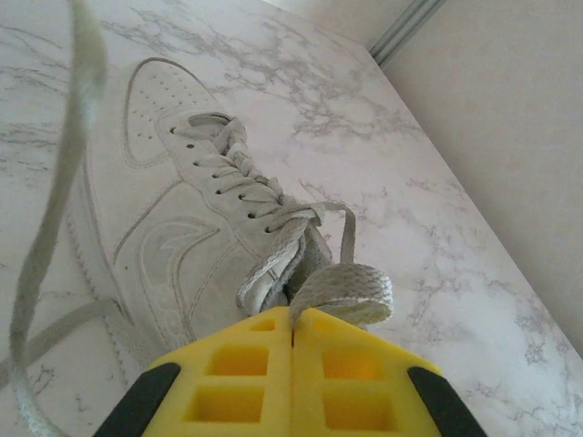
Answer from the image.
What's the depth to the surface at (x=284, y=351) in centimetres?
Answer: 6.9
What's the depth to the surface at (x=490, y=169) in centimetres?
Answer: 64.3
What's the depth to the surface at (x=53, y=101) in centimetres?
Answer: 22.7
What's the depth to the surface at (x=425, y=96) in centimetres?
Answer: 71.2
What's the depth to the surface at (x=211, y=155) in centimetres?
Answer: 17.8
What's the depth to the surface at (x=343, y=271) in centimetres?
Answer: 8.1
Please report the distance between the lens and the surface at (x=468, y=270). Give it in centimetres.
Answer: 45.9
